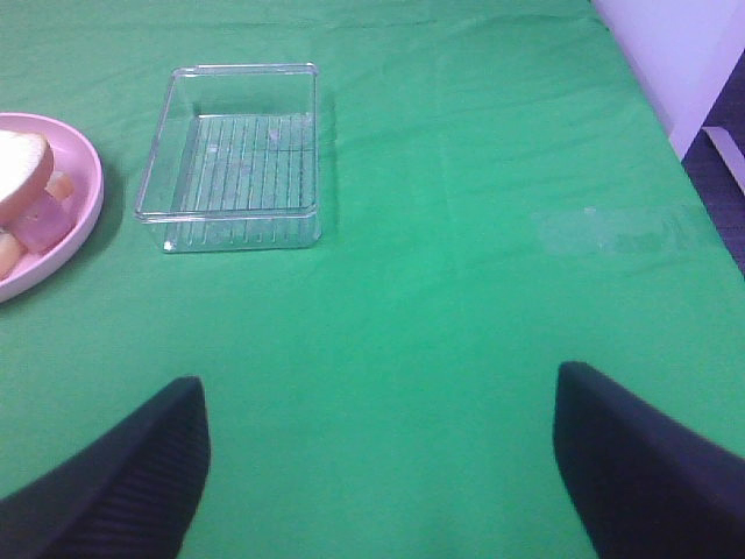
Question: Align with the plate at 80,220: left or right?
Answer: left

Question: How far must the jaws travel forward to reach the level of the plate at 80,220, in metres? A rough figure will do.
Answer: 0.32

